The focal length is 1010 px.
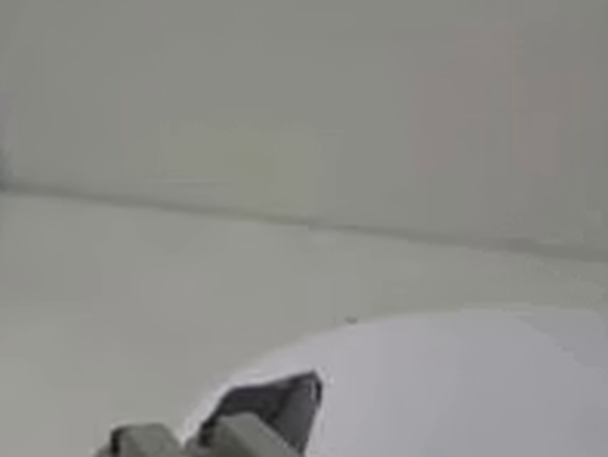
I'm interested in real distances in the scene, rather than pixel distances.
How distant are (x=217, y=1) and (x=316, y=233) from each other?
159mm

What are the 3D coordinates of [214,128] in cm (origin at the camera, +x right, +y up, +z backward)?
(-5.5, 6.5, -66.7)

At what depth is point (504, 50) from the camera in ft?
2.024

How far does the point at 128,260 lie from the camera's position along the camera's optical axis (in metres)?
0.594

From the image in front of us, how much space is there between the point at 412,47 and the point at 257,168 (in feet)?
0.420

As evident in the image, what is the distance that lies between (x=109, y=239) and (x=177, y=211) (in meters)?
0.069

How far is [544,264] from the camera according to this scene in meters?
0.628

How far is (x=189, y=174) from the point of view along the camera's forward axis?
0.679m

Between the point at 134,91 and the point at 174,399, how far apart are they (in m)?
0.283

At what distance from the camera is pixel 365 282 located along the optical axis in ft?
1.914

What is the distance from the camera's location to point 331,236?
65.5cm

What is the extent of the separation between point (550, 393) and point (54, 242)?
313 mm

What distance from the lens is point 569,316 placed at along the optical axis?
0.468 metres

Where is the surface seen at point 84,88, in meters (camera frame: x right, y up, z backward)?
(-0.138, 0.091, -0.676)

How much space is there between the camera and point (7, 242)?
24.05 inches

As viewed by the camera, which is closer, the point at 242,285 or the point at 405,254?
the point at 242,285

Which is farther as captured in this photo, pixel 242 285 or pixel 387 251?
pixel 387 251

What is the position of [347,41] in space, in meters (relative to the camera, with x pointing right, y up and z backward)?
(0.028, 0.118, -0.634)

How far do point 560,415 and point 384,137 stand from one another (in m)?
0.267

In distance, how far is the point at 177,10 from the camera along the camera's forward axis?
649 mm
